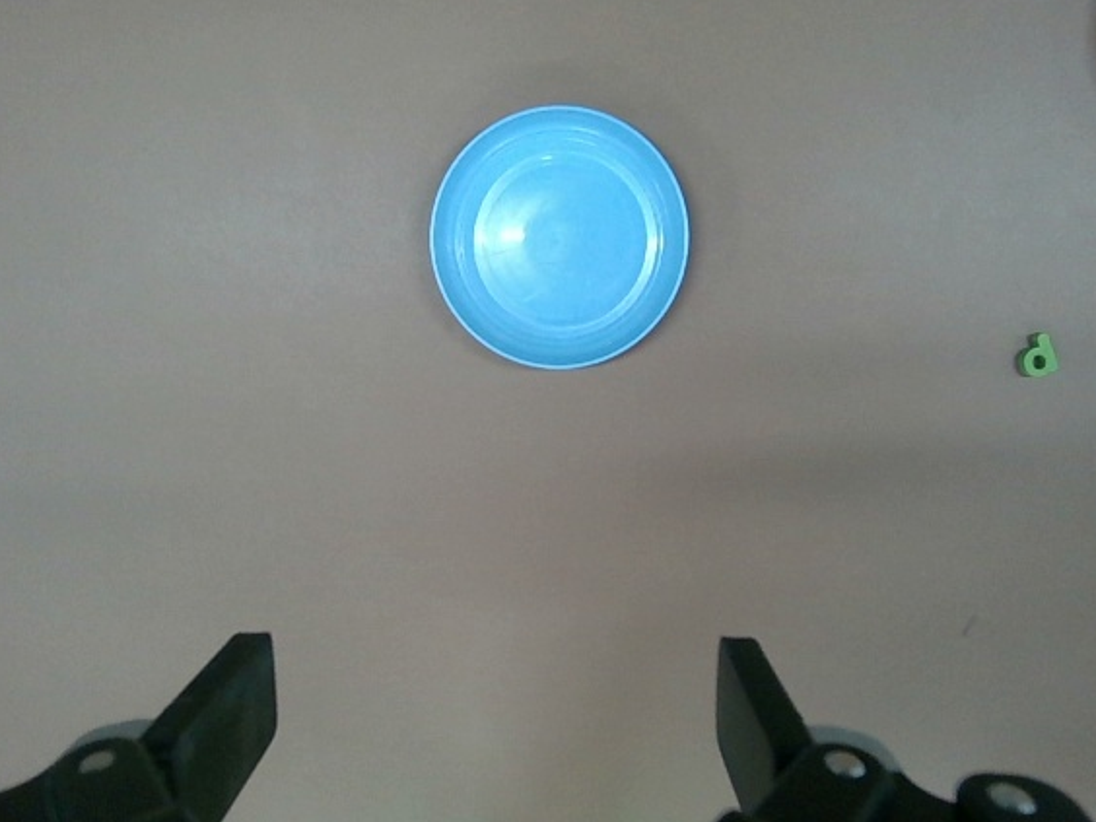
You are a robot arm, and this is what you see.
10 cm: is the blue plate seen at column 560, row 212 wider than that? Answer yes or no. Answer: Yes
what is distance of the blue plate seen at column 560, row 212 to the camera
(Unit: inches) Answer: Roughly 23.5 in from the viewpoint.
